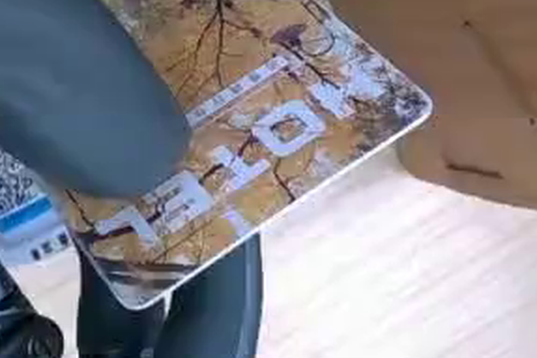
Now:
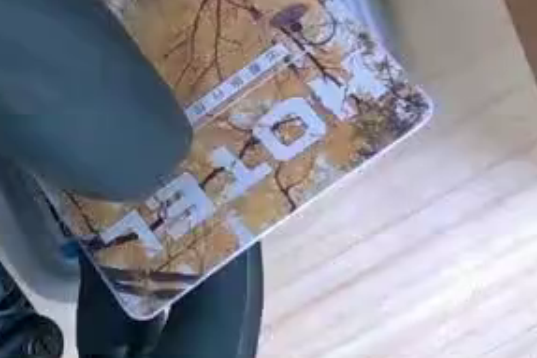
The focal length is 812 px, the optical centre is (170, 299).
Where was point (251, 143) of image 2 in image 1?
moved
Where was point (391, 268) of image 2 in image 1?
[269, 248]
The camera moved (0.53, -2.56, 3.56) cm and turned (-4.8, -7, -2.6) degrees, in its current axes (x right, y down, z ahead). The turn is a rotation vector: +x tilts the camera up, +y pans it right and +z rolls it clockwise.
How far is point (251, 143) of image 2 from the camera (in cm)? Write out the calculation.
Match in image 1: it moved, so can't triangulate
Depth by eye ≈ 12.6 cm
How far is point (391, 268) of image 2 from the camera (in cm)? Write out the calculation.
Match in image 1: (269, 248)
Lens distortion: small
Without the rotation = (269, 248) rotated by (4.8, 7, 2.6) degrees = (377, 184)
Disparity in y = 184 - 268 = -84 px
Pixels from centre = 184 - 299 = -115 px
Depth = (focal length · move down - pixels from centre · move ahead) / disparity = (812 · (-2.56) - (-115) · 3.56) / (-84) = (-2078.72 - (-409.4)) / (-84) = -1669.32 / (-84) = 19.9 cm
